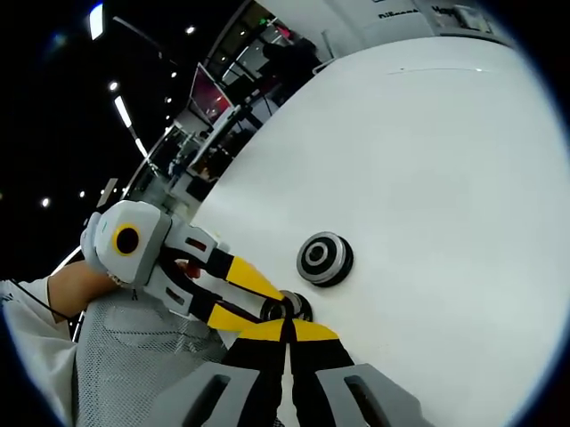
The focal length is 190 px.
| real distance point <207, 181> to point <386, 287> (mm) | 3539 |
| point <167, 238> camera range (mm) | 148 |
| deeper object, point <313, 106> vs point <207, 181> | point <207, 181> |
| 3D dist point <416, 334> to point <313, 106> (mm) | 492 |
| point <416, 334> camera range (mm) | 80 |
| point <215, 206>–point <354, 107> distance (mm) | 371 |
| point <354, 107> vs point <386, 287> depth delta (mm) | 161 |
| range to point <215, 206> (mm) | 429 |
